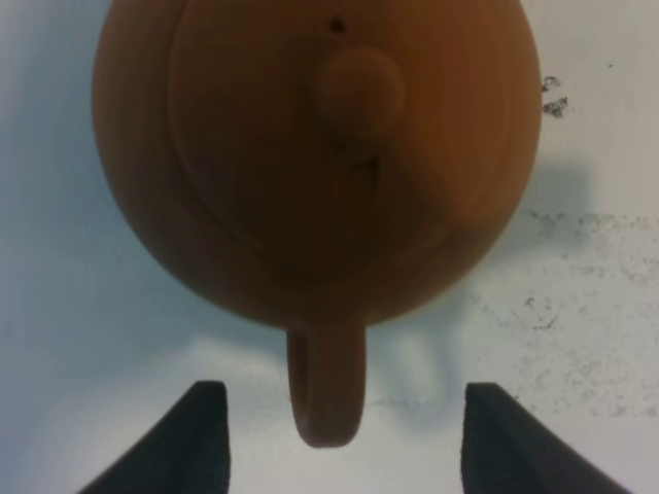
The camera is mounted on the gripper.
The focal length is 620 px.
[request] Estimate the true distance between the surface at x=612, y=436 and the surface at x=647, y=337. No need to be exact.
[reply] About 3 cm.
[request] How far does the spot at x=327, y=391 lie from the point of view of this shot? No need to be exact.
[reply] About 12 cm.
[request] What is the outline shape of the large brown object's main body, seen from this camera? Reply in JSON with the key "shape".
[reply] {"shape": "round"}
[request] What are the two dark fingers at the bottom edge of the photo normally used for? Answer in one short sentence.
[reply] They are used to grip and hold objects.
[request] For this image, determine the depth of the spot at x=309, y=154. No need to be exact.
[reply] About 11 cm.
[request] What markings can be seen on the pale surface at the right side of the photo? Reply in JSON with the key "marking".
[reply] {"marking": "dark specks and scuffs"}
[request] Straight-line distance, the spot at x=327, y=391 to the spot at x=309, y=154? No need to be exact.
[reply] About 5 cm.
